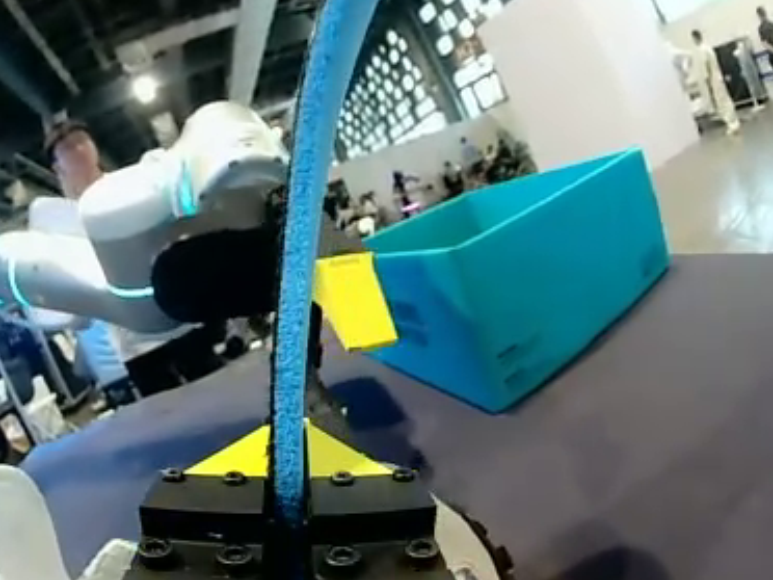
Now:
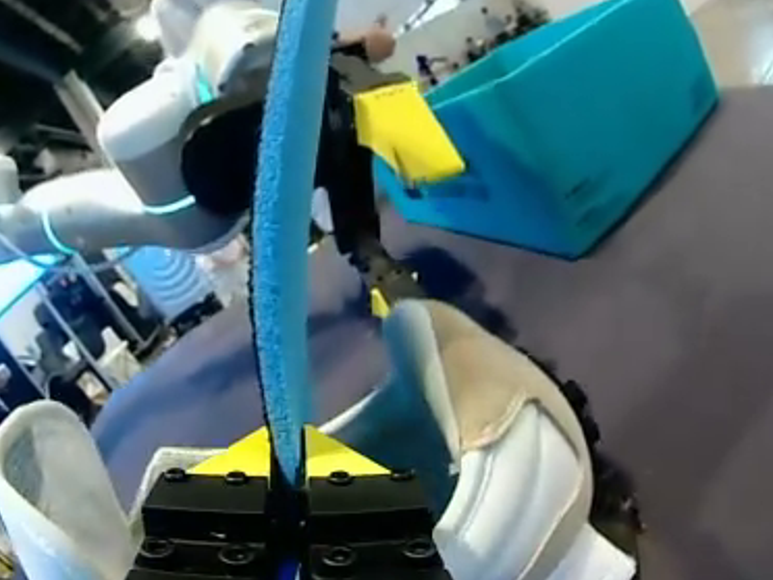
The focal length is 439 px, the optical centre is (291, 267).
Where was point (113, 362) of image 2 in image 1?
[38, 412]
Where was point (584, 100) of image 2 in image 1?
[533, 269]
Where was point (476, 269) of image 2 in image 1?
[406, 408]
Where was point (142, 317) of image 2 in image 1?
[75, 374]
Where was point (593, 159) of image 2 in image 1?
[531, 323]
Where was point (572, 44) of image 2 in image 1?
[528, 218]
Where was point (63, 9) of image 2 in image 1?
[71, 47]
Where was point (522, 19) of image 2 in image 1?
[503, 151]
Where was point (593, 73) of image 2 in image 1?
[547, 244]
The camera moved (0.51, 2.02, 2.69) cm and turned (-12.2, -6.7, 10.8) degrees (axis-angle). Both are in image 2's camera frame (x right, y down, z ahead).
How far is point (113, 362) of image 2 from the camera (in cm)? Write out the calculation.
Same point in image 1: (38, 412)
Lens distortion: too large to triangulate
Estimated depth ≈ 358.7 cm
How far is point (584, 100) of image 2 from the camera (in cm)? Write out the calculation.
Same point in image 1: (533, 269)
Lens distortion: too large to triangulate
Estimated depth ≈ 24.3 cm
